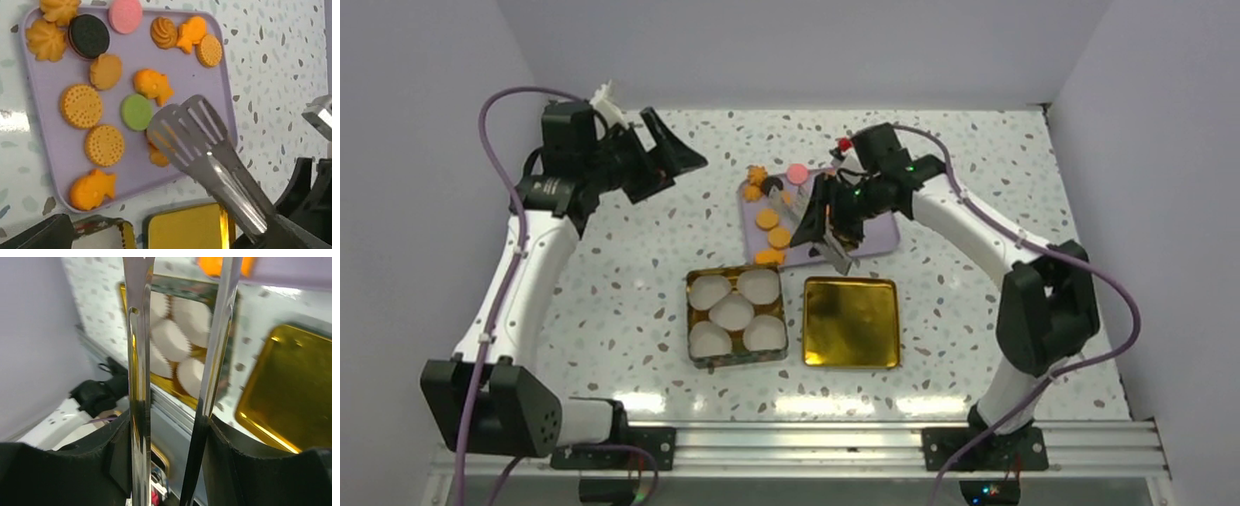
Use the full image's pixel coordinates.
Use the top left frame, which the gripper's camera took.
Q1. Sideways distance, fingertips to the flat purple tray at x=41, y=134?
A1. Around 5.5 in to the left.

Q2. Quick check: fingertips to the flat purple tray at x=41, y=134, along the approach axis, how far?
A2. 7.5 in more.

